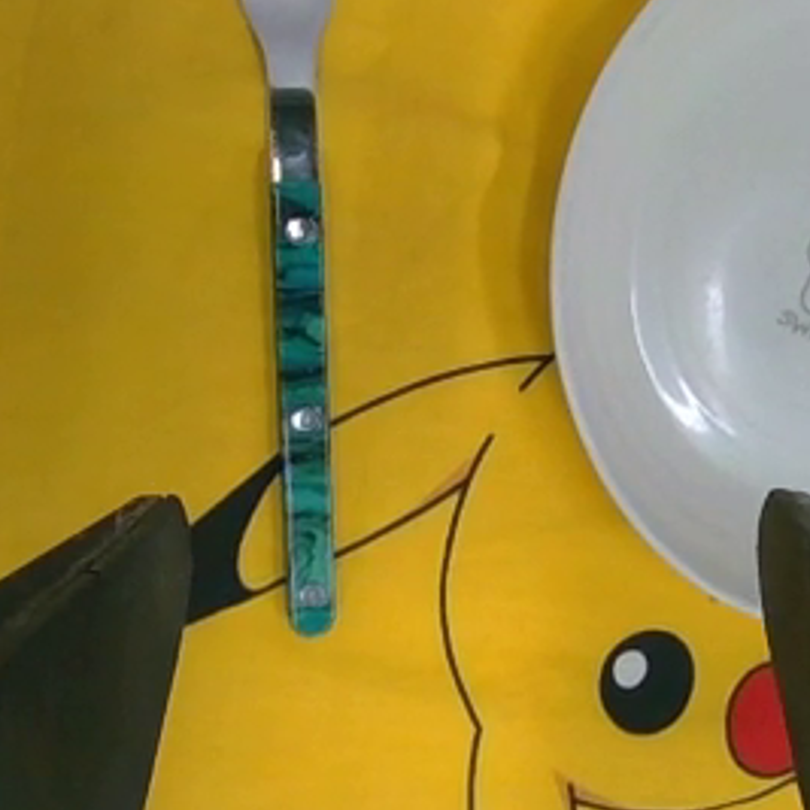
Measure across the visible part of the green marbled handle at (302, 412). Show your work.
True size ≈ 13.5 cm
Endpoints: (292, 91), (310, 634)
Size in the image = √((310 − 292)² + (634 − 91)²) = 543 px
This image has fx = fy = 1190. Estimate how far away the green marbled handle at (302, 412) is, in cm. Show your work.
Depth = focal length × true size / size in the image = 1190 × 13.5 / 543 = 29.6 cm
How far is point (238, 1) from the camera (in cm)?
28.1
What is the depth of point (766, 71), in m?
0.312
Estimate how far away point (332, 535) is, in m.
0.299
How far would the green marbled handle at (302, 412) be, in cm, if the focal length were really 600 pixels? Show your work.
Depth = focal length × true size / size in the image = 600 × 13.5 / 543 = 14.9 cm
